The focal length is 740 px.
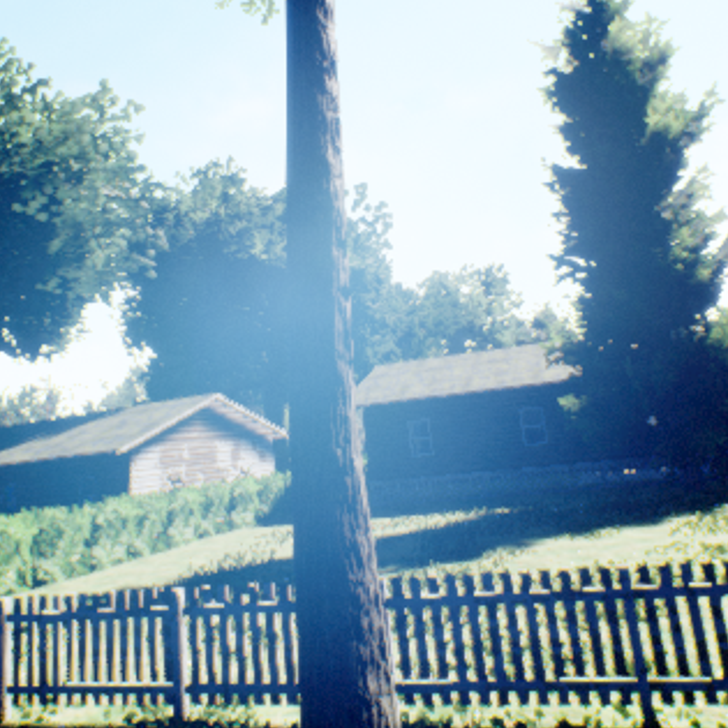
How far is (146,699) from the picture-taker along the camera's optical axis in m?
9.97

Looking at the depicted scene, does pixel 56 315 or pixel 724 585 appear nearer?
pixel 724 585

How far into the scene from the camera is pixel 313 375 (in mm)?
6752

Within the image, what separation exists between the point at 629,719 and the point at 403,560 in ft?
36.7

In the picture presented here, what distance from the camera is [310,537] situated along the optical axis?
21.7 feet

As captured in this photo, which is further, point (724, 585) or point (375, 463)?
point (375, 463)

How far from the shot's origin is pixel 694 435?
81.1 feet

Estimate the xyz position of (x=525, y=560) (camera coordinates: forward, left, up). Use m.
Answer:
(16.93, -3.50, -4.11)

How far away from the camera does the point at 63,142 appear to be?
2435 centimetres

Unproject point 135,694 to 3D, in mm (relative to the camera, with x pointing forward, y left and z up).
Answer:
(10221, 2948, -4135)

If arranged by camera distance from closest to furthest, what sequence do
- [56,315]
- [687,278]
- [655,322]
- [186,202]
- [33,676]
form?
[33,676], [687,278], [655,322], [56,315], [186,202]

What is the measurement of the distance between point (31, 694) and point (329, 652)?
5.27 m

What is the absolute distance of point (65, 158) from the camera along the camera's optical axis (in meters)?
26.8

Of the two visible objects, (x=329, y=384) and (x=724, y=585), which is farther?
(x=724, y=585)

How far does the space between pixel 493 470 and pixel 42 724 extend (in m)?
25.4

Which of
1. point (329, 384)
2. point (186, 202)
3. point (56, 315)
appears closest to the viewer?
point (329, 384)

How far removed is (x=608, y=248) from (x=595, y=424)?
20.8 feet

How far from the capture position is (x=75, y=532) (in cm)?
2259

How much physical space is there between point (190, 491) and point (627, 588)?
72.0ft

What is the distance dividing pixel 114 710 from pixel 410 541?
42.5ft

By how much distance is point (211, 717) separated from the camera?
904 centimetres

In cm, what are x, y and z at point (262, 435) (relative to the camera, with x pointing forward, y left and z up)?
(3956, 534, -345)

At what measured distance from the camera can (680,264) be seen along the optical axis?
25.4 meters
